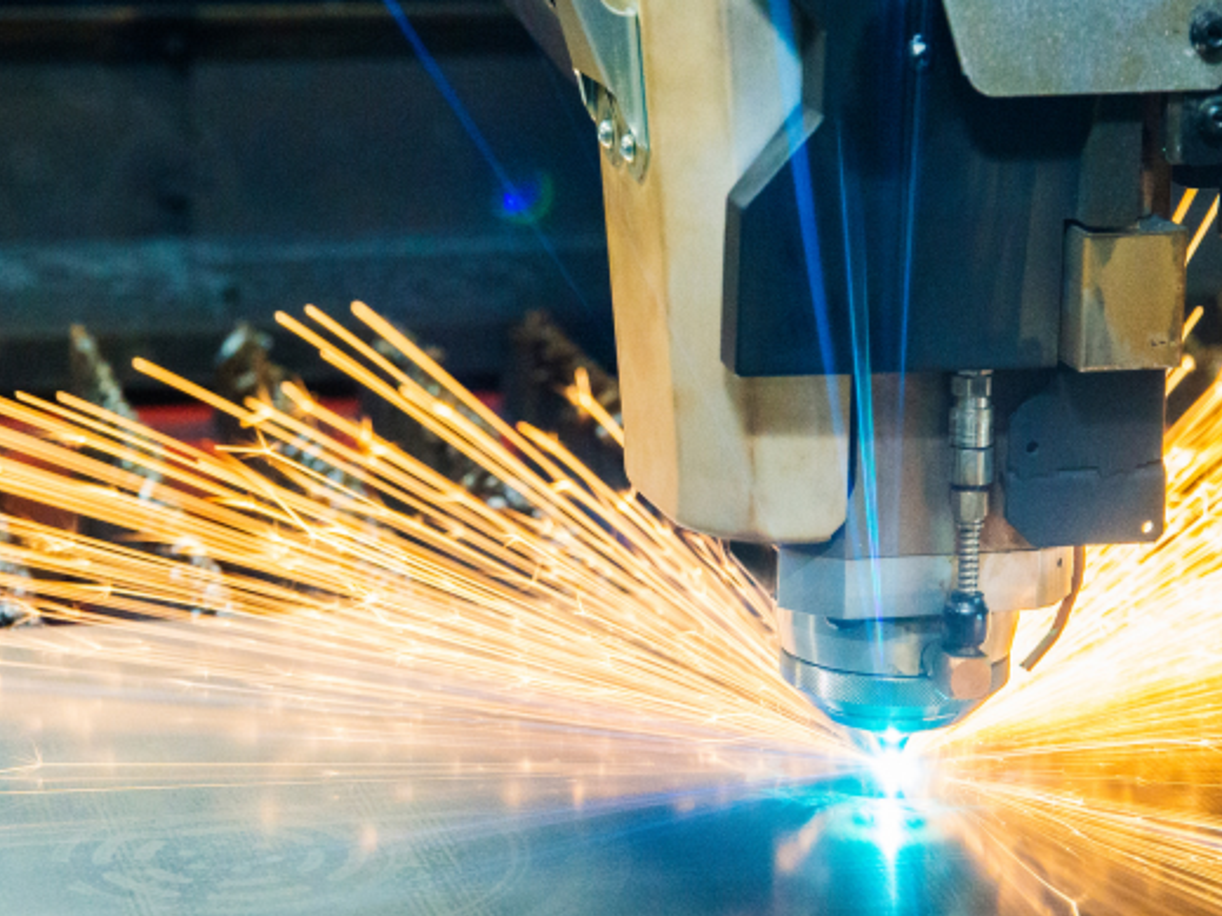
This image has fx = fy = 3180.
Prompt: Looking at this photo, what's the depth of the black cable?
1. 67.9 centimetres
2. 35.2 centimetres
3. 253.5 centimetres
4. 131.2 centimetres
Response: 1

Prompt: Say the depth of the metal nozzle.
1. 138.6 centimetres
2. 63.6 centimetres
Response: 2

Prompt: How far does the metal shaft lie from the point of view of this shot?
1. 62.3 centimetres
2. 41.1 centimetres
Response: 1

